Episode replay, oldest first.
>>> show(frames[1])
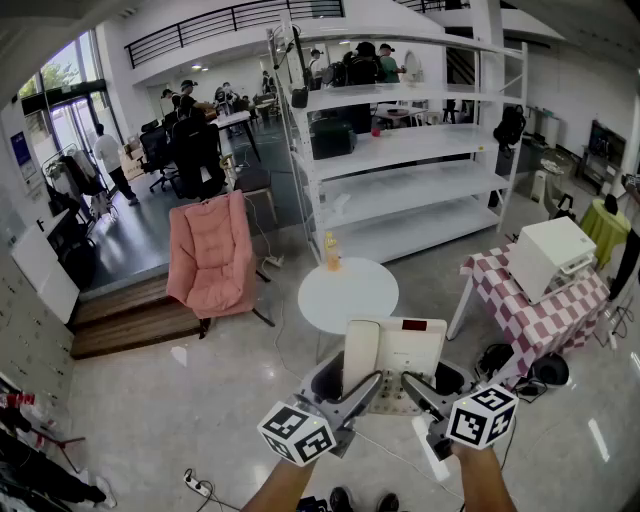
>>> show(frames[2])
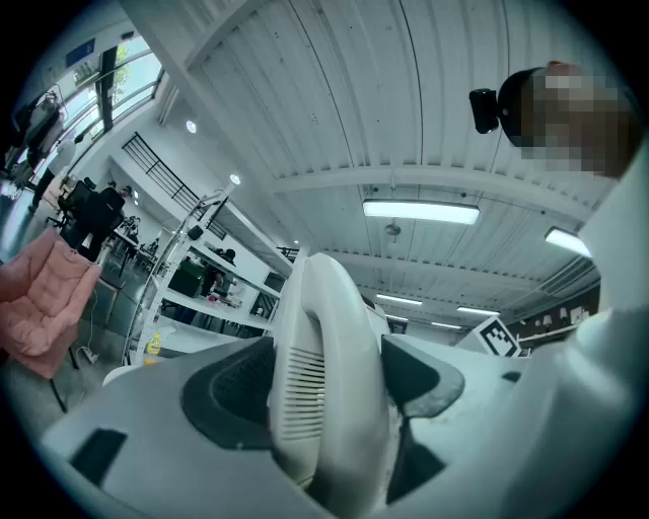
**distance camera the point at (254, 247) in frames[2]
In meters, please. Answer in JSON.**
{"answer_m": 1.93}

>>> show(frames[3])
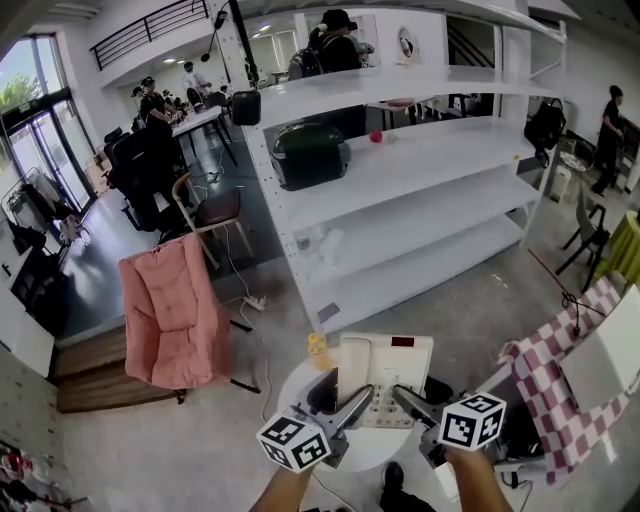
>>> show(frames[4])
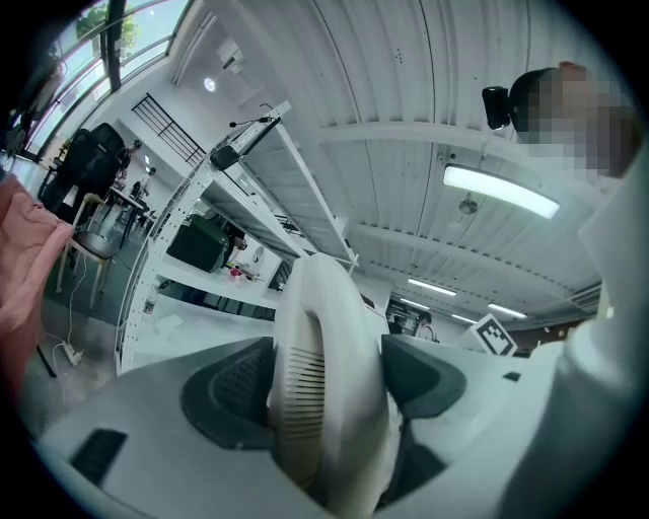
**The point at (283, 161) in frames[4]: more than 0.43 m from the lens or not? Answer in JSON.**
{"answer": true}

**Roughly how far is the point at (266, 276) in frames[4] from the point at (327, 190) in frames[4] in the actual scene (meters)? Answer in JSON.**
{"answer_m": 2.84}

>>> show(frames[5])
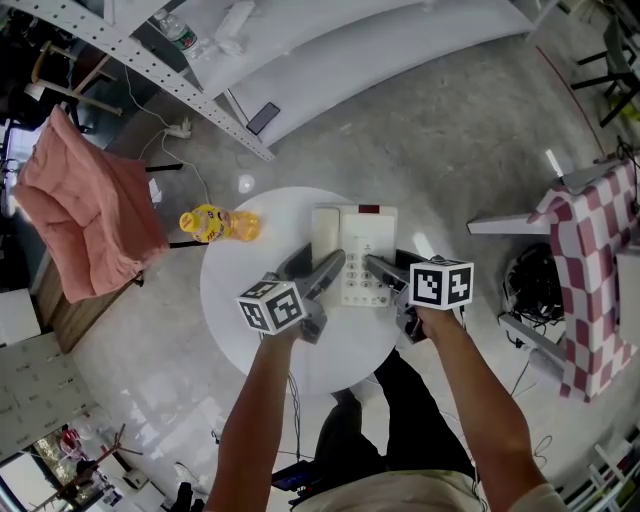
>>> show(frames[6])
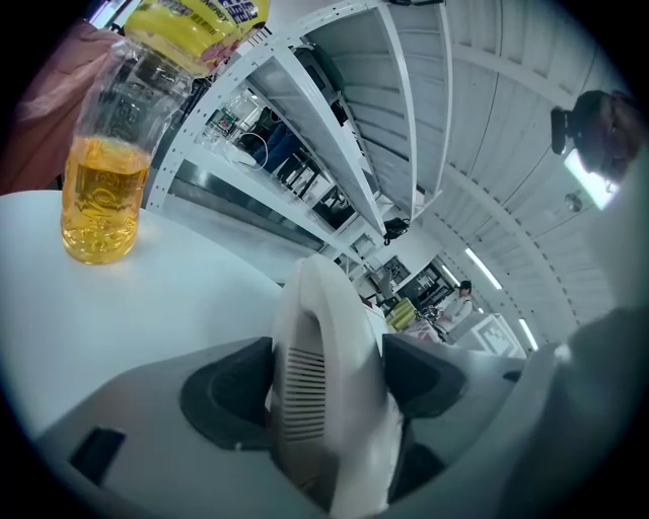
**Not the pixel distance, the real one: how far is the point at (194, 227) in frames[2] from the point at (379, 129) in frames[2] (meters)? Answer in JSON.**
{"answer_m": 1.76}

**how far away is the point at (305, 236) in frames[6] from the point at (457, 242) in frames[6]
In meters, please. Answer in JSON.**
{"answer_m": 4.24}

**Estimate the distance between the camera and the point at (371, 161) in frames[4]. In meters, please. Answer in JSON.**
{"answer_m": 1.68}

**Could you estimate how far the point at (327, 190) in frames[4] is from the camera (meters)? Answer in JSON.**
{"answer_m": 2.19}

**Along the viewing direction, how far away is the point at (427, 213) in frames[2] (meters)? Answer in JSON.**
{"answer_m": 1.34}

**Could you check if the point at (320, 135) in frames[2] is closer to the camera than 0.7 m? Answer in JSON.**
{"answer": false}

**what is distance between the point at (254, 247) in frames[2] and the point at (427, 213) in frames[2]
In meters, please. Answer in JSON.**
{"answer_m": 2.09}

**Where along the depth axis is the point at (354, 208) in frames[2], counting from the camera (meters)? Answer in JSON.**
{"answer_m": 2.15}

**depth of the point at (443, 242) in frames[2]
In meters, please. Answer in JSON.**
{"answer_m": 2.05}

